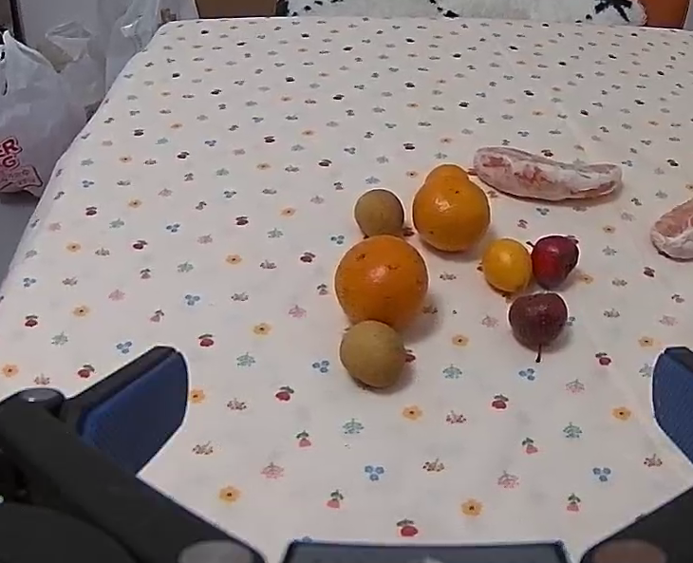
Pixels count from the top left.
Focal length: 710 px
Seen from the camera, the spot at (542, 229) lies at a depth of 381 millimetres.
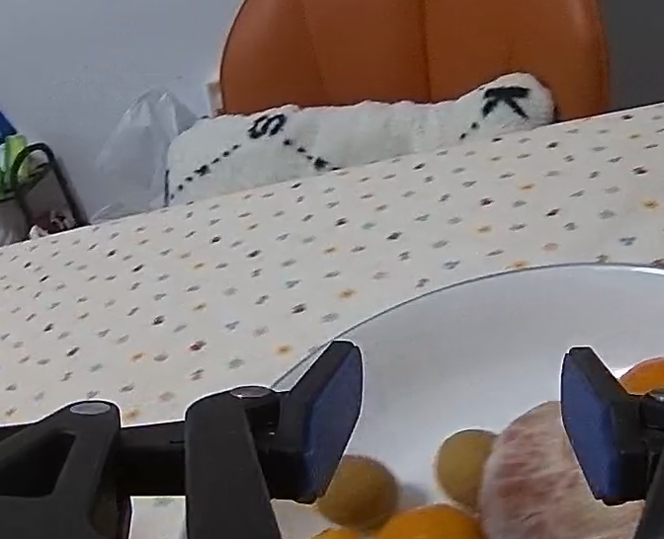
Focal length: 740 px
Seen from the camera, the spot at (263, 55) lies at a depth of 844 millimetres.
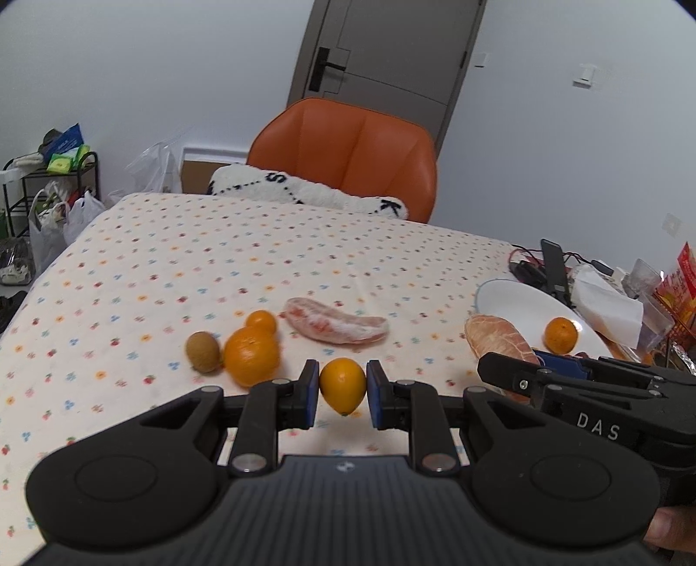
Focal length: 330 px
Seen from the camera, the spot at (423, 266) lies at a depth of 417 millimetres.
